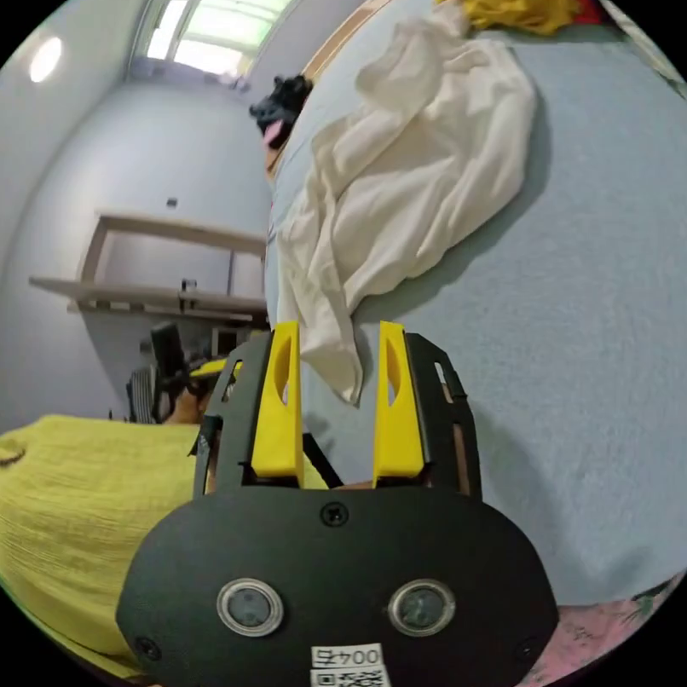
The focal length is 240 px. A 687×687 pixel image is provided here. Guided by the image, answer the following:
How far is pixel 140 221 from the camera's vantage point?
170.0 centimetres

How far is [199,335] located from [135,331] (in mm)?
677

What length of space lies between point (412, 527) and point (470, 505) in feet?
0.053

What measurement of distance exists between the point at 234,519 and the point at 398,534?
37 mm

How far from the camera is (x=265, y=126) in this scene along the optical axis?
1.576 meters

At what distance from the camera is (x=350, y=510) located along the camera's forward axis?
4.7cm

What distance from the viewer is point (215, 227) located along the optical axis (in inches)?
86.04

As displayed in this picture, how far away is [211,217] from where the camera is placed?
7.174 feet

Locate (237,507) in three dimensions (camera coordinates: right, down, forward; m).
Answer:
(-0.025, 0.039, 0.046)

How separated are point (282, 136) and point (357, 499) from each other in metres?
2.441

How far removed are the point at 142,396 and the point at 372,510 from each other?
6.958 feet

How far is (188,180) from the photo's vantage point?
197.0cm

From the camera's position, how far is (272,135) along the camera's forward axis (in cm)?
157.8

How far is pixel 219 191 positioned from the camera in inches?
86.49

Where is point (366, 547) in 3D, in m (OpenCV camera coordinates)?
(0.005, 0.044, 0.040)

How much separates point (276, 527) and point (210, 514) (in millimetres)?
17

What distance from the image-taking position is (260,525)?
4.3cm

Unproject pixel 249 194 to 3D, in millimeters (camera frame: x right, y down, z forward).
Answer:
(-1136, -1777, 2389)
